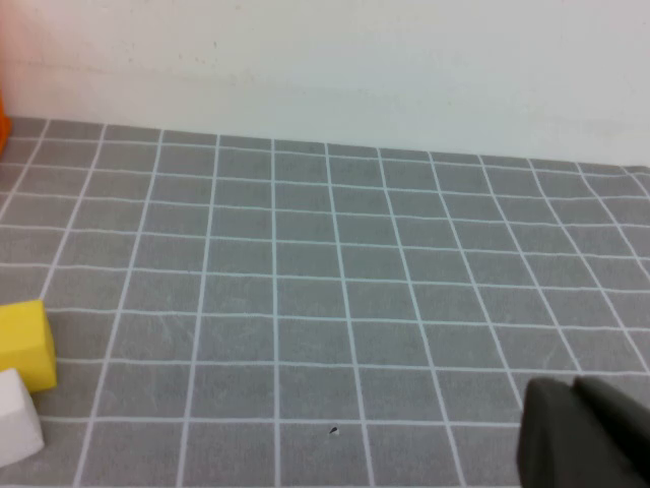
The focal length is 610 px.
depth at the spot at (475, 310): 17.3 inches
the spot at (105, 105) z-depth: 21.6 inches
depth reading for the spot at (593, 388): 4.3 inches
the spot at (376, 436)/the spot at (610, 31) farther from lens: The spot at (610, 31)
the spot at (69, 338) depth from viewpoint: 14.6 inches
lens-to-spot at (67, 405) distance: 13.2 inches
